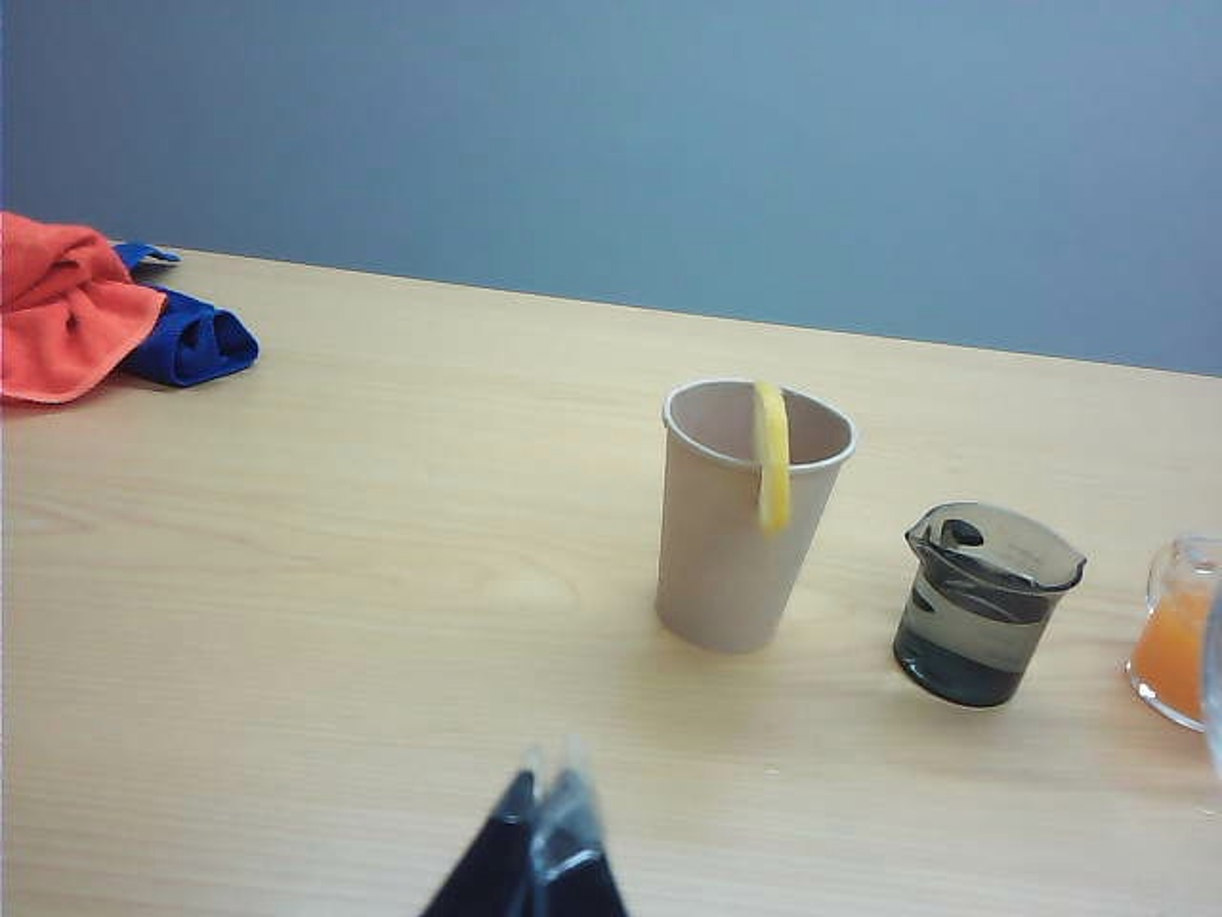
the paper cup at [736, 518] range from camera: 0.31 meters
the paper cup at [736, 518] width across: 0.06 meters
